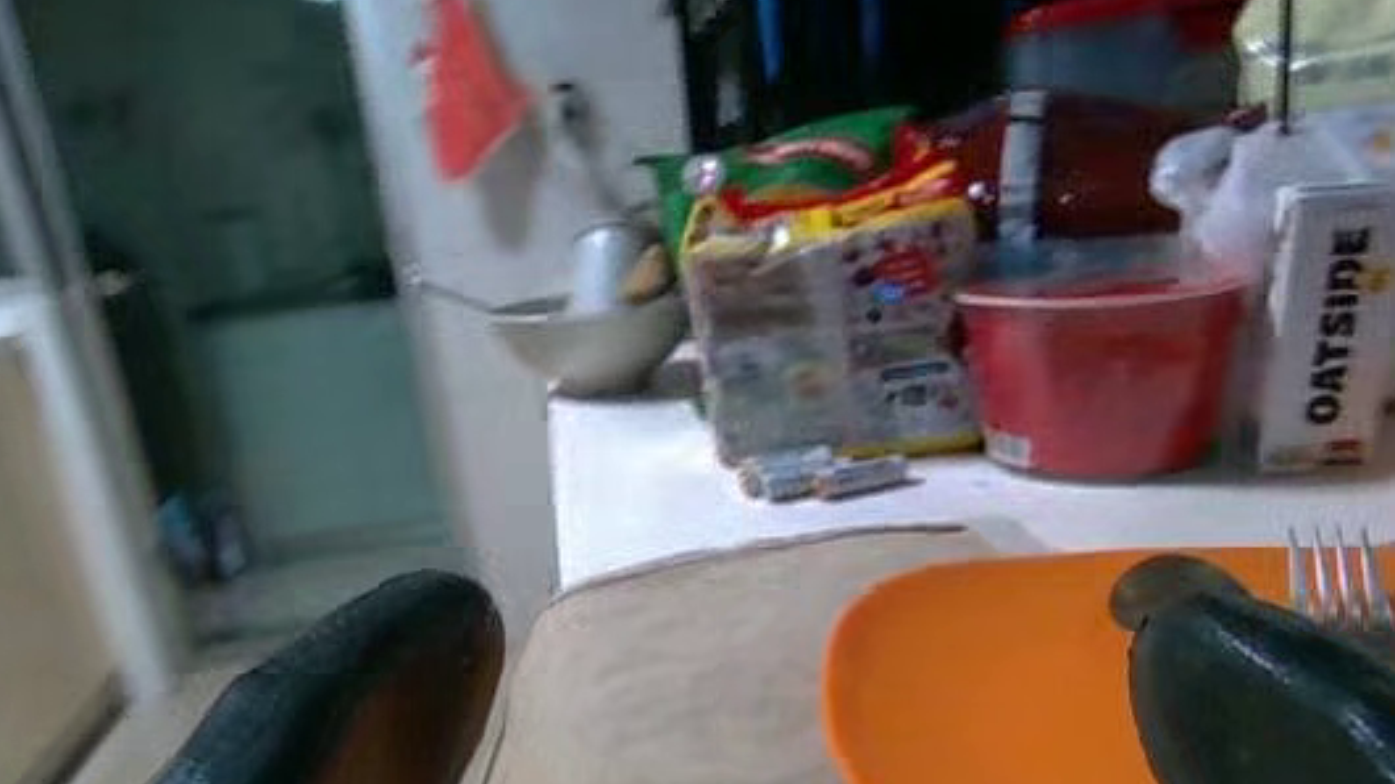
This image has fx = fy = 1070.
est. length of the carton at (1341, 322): 11.4 centimeters
